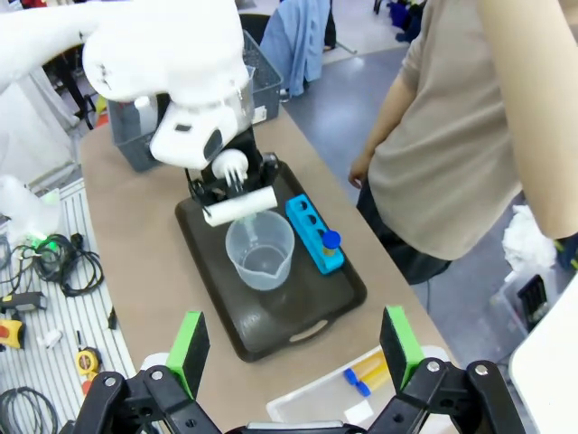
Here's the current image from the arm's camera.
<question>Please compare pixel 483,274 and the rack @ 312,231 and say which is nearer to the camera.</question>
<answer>The rack @ 312,231</answer>
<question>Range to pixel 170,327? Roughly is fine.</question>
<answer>Roughly 63 cm</answer>
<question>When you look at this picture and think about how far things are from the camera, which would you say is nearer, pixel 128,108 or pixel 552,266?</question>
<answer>Pixel 128,108</answer>
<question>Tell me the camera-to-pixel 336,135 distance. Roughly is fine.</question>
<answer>Roughly 203 cm</answer>
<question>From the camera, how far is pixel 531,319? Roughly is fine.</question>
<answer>Roughly 128 cm</answer>
